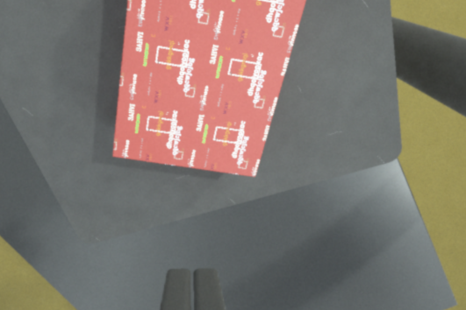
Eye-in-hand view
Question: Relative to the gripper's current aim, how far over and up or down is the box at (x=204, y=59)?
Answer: right: 14 millimetres and up: 6 millimetres

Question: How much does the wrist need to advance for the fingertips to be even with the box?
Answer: about 289 millimetres

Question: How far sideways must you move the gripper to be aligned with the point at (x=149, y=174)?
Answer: left: 51 millimetres

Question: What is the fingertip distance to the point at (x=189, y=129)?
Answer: about 297 millimetres

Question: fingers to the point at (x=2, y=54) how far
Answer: about 410 millimetres

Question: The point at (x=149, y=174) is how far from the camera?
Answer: about 515 millimetres

